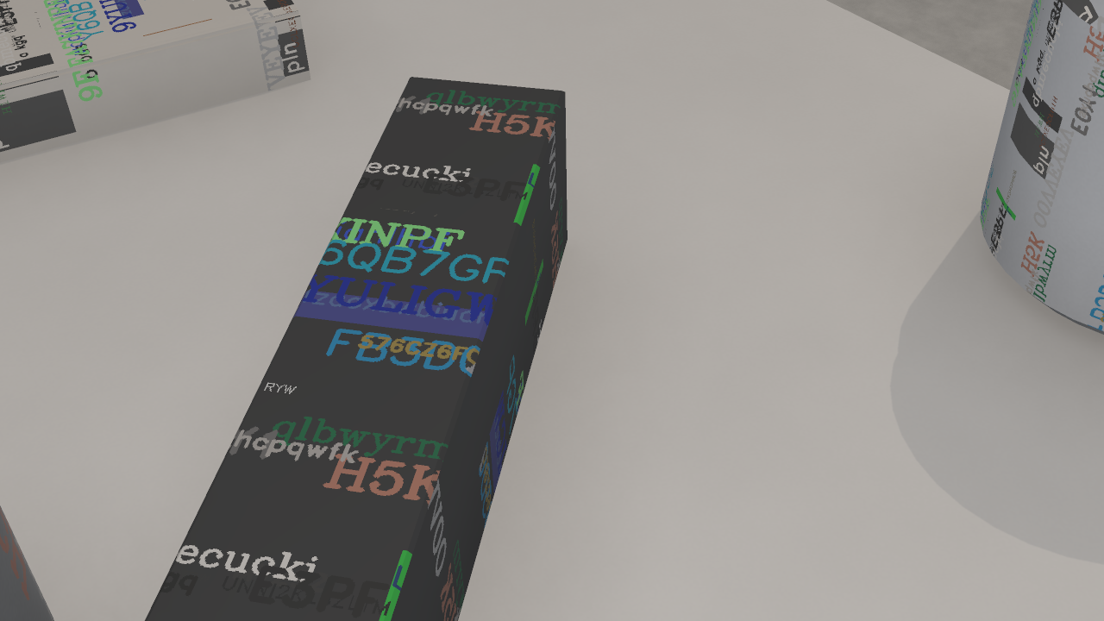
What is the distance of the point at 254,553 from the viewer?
0.217 m

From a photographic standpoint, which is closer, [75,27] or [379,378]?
[379,378]

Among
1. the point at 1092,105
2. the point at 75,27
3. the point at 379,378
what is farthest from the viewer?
the point at 75,27

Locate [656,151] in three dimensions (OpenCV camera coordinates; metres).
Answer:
(0.029, -0.045, 0.375)

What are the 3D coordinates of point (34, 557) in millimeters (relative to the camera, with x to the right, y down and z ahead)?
(-107, 51, 275)

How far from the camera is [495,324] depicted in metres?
0.264

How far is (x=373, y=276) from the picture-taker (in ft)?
0.874

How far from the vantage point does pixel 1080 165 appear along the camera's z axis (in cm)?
29.1

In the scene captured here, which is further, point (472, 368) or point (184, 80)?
point (184, 80)

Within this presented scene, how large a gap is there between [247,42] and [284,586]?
0.218 meters

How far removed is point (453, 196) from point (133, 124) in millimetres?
147

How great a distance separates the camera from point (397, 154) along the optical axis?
0.972 feet

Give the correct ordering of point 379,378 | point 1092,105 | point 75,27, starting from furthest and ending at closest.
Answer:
1. point 75,27
2. point 1092,105
3. point 379,378

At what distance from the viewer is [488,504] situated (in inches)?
10.99

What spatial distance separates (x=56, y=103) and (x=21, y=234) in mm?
43

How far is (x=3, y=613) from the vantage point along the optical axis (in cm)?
21.2

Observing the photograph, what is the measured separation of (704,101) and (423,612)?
209 mm

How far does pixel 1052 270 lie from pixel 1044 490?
56 mm

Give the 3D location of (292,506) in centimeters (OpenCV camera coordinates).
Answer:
(-4.3, 3.3, 22.4)

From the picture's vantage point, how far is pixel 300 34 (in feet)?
1.291

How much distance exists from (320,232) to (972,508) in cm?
17.6

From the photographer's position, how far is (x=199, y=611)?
20.9 centimetres
